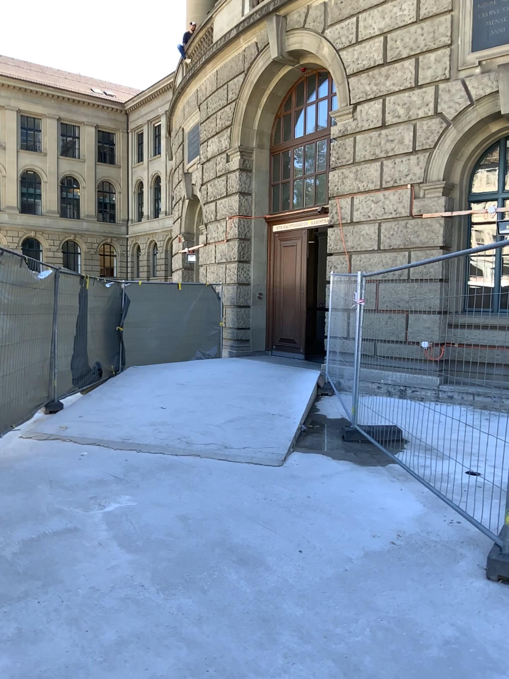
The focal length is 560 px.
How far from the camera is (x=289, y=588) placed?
2955mm

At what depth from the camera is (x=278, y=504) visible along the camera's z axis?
4250 mm

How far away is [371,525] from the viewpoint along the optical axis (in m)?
3.88

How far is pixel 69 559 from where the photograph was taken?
322 centimetres

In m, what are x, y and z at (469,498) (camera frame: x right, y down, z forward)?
(1.46, 1.10, 3.85)

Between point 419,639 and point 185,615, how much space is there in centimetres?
108

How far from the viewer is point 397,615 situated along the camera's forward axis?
2752 millimetres

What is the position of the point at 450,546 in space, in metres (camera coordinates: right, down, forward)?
(1.24, 1.33, 3.59)

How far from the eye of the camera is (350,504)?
429 cm

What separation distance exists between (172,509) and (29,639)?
64.9 inches

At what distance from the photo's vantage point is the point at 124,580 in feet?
9.80

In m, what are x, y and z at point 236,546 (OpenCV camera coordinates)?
(-0.12, 1.28, 3.46)

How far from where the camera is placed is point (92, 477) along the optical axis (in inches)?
186

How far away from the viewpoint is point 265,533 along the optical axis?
3684 millimetres
